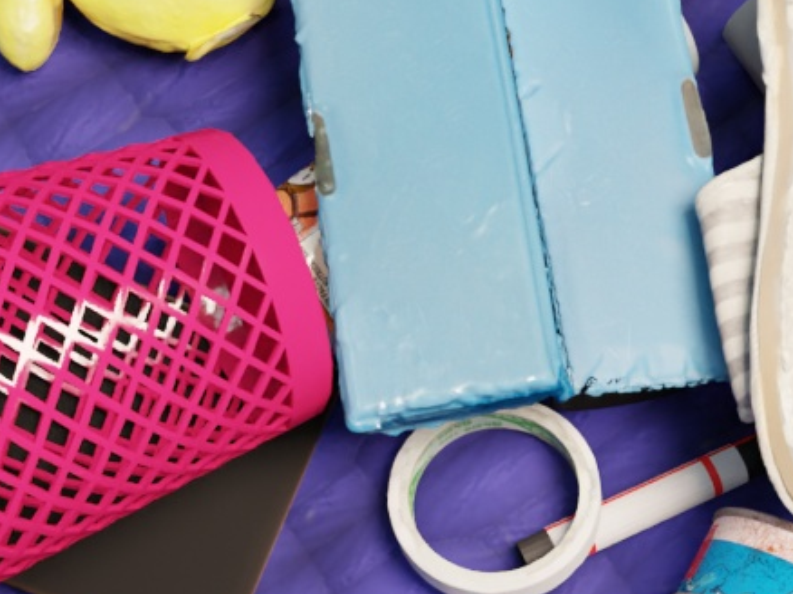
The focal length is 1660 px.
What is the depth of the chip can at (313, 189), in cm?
75.9
